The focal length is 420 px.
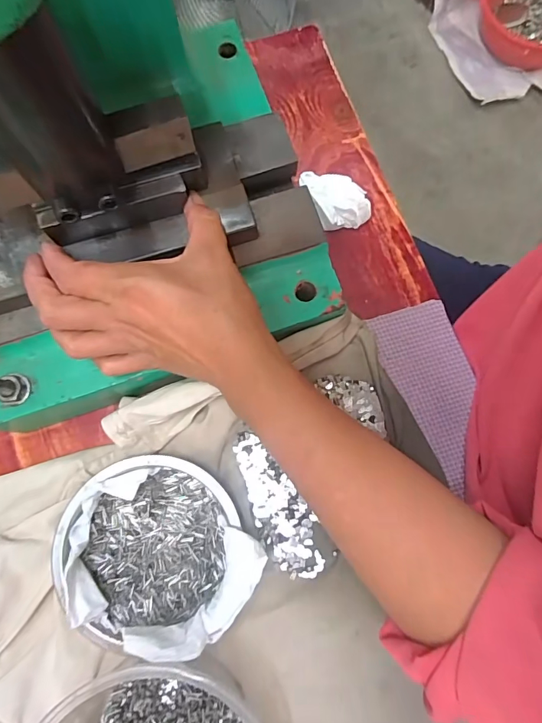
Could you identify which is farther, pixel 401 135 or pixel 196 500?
pixel 401 135

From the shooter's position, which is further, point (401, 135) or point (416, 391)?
point (401, 135)

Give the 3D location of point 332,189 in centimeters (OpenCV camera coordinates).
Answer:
(5.1, -14.3, 35.0)

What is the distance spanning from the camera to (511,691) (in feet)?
0.53

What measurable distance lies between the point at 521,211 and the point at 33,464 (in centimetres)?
134.5

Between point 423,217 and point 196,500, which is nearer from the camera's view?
point 196,500

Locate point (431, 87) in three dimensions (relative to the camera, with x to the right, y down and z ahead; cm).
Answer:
(49.5, -84.3, 129.4)

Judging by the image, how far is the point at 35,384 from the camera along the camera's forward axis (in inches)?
10.86

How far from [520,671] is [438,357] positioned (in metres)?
0.22

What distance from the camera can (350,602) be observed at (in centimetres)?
29.6

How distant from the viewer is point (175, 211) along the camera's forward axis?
0.27 meters

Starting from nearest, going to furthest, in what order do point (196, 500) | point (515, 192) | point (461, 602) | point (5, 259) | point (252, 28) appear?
point (461, 602), point (5, 259), point (196, 500), point (252, 28), point (515, 192)

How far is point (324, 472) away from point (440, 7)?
65.28 inches

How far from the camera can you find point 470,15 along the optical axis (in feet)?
4.35

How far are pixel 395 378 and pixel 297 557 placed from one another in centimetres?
15.1

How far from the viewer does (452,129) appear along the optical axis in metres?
1.25

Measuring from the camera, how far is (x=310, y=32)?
40.6 cm

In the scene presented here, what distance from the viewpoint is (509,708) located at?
0.16 meters

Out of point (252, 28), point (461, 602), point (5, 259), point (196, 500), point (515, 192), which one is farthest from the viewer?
point (515, 192)

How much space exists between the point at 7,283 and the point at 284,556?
25.6 centimetres

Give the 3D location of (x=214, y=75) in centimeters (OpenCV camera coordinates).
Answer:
(-4.4, -22.3, 32.7)

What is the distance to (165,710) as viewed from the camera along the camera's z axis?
0.28 meters

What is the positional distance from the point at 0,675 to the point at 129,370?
0.22 metres
